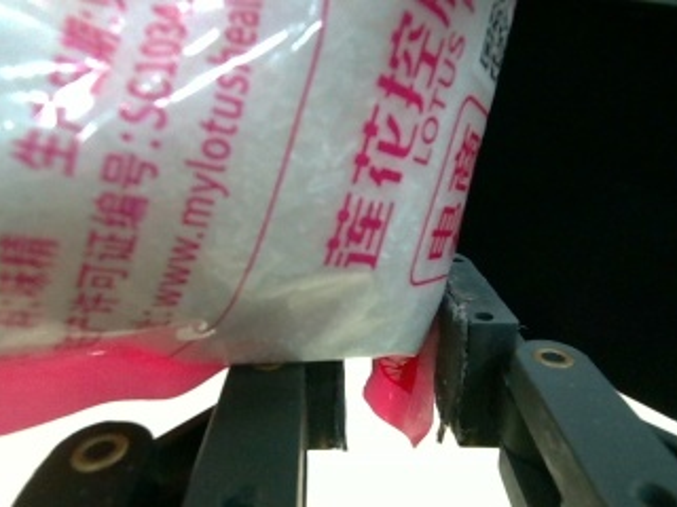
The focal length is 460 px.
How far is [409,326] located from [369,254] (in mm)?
16

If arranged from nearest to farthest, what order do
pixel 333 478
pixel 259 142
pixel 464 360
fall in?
pixel 259 142 < pixel 464 360 < pixel 333 478

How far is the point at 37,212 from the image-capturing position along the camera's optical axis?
0.048m

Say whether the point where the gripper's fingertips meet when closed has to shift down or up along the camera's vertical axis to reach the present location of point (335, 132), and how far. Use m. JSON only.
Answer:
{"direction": "up", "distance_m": 0.022}

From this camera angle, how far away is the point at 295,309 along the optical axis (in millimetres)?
64

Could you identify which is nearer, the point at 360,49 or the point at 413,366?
the point at 360,49

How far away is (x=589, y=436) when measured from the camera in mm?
53

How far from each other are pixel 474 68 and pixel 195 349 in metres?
0.054

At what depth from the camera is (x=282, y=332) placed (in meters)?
0.066

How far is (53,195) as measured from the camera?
1.87 inches

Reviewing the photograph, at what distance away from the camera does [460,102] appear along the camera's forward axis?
0.061 m

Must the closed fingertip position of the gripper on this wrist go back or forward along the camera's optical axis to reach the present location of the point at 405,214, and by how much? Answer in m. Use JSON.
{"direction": "back", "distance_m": 0.051}

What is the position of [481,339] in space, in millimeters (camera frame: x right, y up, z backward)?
(22, -13, -72)

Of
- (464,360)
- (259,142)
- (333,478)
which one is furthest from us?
(333,478)

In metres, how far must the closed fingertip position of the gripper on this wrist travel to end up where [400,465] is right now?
0.110

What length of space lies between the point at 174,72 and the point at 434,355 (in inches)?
2.47

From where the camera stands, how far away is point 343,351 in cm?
7.1

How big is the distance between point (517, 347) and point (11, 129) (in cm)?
7.2

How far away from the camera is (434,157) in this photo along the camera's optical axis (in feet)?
0.202

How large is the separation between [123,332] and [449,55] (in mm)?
54

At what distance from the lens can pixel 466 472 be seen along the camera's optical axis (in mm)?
194

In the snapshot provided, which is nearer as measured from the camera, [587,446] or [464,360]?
[587,446]

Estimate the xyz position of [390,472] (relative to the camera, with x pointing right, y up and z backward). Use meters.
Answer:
(0.021, -0.088, -0.184)

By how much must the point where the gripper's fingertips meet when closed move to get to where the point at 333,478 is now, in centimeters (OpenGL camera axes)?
(-1.3, -7.8, -6.1)

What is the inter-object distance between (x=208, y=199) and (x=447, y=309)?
45mm

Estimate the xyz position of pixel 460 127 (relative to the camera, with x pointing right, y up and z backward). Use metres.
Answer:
(0.017, 0.017, -0.063)
